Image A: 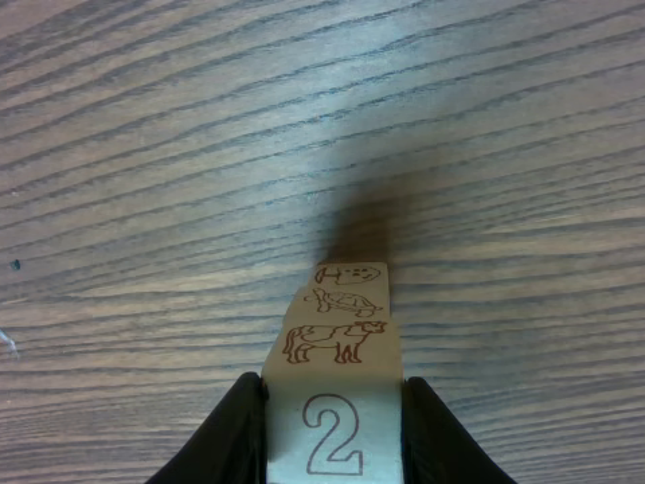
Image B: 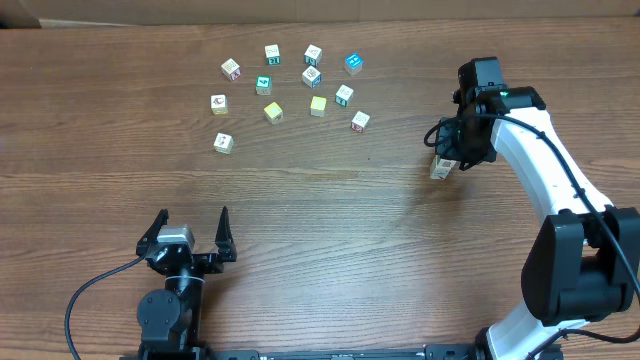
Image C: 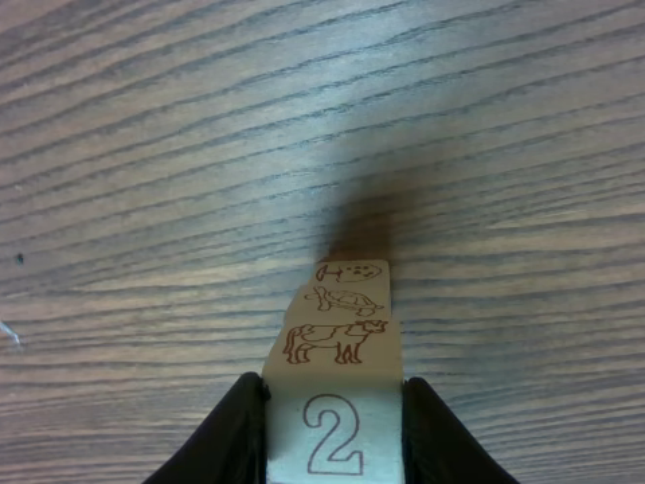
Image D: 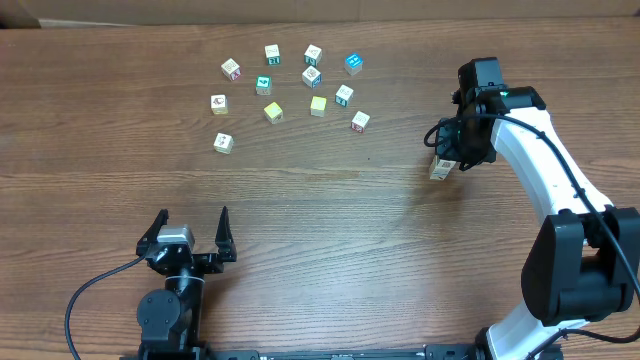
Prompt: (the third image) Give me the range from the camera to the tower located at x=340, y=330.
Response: 11.2 centimetres

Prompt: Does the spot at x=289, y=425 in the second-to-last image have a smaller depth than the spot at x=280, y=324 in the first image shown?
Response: Yep

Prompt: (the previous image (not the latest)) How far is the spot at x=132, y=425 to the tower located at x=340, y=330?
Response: 15.0 centimetres

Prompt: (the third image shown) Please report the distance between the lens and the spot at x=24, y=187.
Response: 18.7 centimetres

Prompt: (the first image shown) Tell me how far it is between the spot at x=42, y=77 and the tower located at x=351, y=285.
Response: 14.6 centimetres

